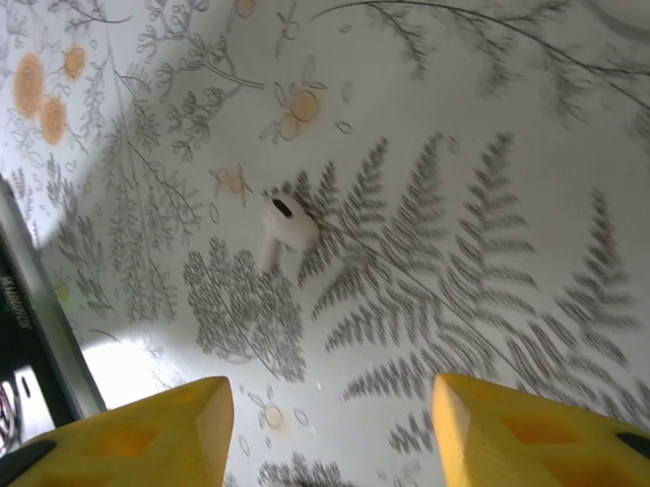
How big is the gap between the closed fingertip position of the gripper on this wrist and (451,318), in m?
0.05

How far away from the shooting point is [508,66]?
0.11m

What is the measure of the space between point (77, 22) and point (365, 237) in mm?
219

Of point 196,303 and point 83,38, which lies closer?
point 196,303

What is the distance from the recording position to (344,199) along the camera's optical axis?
0.460 ft

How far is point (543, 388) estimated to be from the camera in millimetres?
110

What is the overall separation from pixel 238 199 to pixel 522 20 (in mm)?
116

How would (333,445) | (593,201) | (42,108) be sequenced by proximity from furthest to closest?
(42,108) → (333,445) → (593,201)

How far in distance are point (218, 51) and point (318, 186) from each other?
0.08m

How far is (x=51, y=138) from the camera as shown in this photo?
243mm

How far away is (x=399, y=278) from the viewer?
131 mm

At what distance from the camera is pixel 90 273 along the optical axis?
0.22 metres

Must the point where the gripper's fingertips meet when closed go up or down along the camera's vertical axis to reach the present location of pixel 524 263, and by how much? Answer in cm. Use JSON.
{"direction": "up", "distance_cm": 3.0}

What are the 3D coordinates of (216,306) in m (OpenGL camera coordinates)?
(-0.049, -0.028, -0.173)

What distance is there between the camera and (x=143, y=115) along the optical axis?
0.644ft

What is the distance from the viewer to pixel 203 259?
0.18m

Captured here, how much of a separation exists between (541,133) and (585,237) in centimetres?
3.1

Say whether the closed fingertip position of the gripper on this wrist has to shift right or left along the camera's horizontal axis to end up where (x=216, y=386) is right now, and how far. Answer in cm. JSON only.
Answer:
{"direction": "left", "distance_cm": 2.5}

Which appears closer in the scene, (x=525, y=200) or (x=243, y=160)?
(x=525, y=200)

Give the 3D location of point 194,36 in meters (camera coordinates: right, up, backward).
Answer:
(-0.060, 0.093, -0.177)

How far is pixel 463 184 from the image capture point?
0.393ft

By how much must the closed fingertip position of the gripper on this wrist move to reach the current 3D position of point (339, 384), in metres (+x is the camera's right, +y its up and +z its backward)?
(0.003, -0.015, -0.050)

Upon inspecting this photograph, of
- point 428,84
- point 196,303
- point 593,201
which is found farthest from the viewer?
point 196,303

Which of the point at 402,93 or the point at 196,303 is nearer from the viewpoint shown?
the point at 402,93

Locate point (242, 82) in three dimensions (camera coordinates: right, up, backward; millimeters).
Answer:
(-35, 66, -163)

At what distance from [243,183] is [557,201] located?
4.47 inches

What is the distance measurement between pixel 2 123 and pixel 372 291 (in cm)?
29.9
